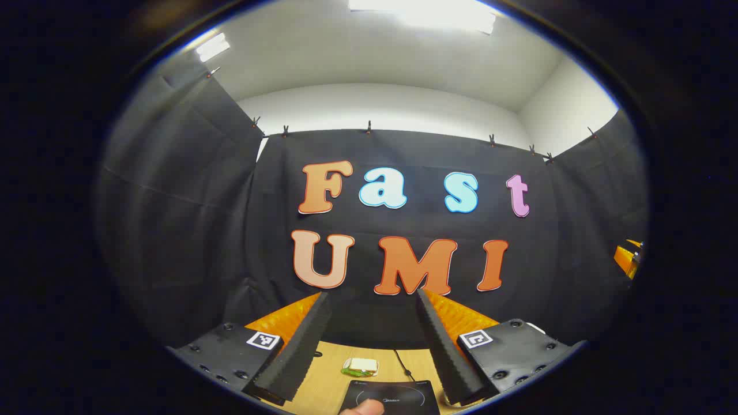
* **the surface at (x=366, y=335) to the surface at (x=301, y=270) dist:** 42.6 cm
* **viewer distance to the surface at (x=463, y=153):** 73.0 cm
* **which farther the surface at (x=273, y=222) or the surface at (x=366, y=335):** The surface at (x=273, y=222)
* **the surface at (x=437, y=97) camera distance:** 140.4 cm
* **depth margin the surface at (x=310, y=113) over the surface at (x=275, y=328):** 135.3 cm
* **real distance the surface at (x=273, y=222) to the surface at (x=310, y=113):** 126.4 cm
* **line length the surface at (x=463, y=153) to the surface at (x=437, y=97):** 119.8 cm
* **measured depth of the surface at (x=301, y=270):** 69.2 cm
